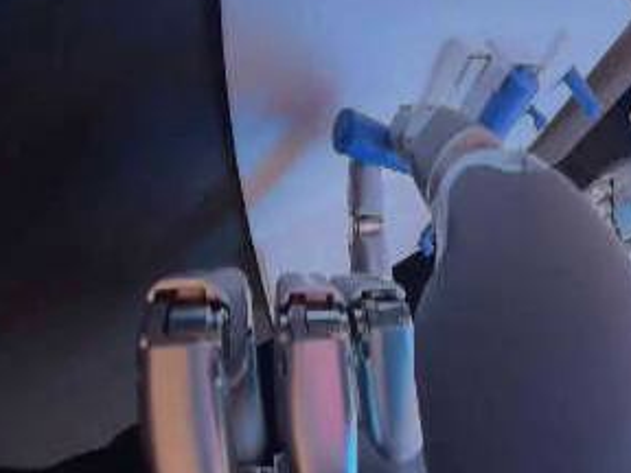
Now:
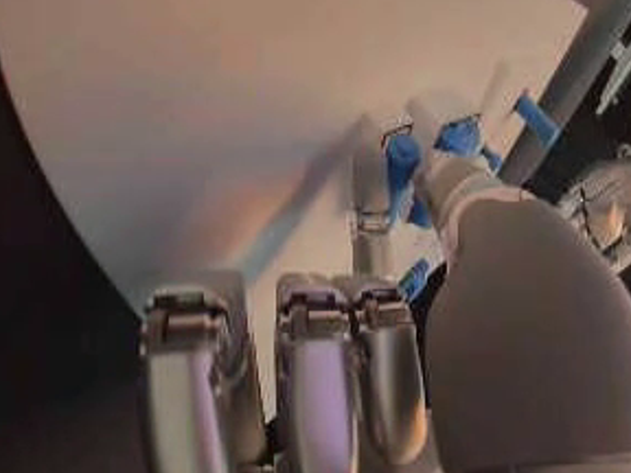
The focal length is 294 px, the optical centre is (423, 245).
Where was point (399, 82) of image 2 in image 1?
[485, 20]
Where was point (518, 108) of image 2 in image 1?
[567, 79]
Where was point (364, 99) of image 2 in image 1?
[458, 24]
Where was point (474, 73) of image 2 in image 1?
[539, 34]
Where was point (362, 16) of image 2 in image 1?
out of view
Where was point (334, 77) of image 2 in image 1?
out of view
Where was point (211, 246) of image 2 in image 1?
[313, 109]
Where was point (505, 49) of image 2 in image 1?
[566, 21]
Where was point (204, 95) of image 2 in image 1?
out of view
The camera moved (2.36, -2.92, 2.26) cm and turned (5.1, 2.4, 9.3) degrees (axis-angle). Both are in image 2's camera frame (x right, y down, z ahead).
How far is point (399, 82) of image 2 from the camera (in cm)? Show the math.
Match in image 1: (485, 20)
Lens distortion: too large to triangulate
Depth ≈ 12.8 cm
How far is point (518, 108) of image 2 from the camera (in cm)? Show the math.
Match in image 1: (567, 79)
Lens distortion: too large to triangulate
Depth ≈ 23.7 cm
